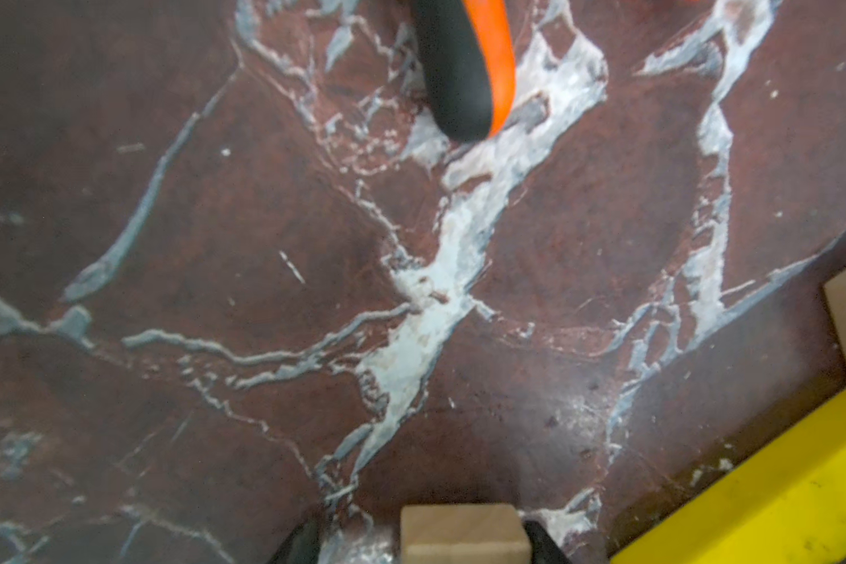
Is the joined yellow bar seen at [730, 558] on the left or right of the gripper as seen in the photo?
Right.
